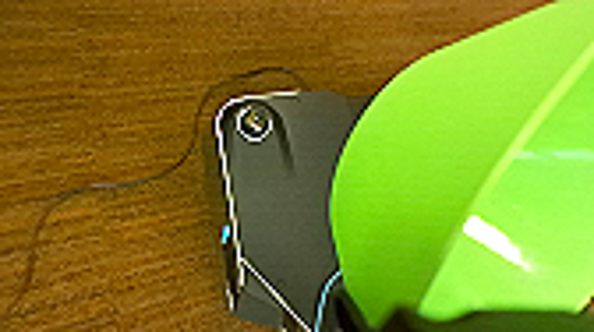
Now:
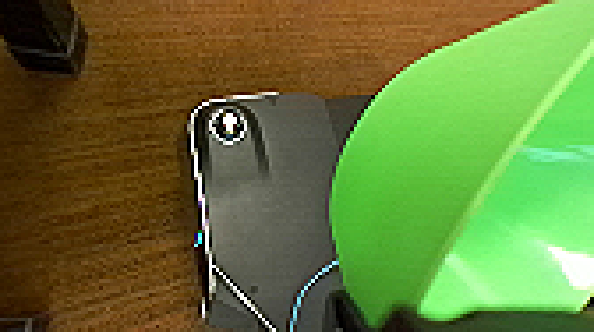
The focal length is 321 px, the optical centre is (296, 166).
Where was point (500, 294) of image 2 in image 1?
[538, 293]
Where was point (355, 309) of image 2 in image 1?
on the gripper
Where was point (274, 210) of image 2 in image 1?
[299, 207]
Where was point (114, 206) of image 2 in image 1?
[141, 201]
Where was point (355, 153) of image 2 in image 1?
on the gripper
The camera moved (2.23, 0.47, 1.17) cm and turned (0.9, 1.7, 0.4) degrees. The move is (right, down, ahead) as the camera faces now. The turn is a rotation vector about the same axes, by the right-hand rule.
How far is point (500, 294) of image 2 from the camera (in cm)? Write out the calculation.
Same point in image 1: (538, 293)
Lens distortion: small
Without the rotation = (538, 293) rotated by (-0.9, -1.7, -0.4) degrees = (526, 294)
Shift in x = 526 - 500 = 26 px
Pixels from centre = 526 - 296 = 230 px
Depth = (focal length × move right - pixels from centre × move ahead) / shift = (321 × 2.23 - 230 × 1.17) / 26 = (715.83 - 269.1) / 26 = 446.73 / 26 = 17.2 cm
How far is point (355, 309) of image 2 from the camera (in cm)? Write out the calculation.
Same point in image 1: it moves with the camera, so can't triangulate
Estimated depth ≈ 13.1 cm
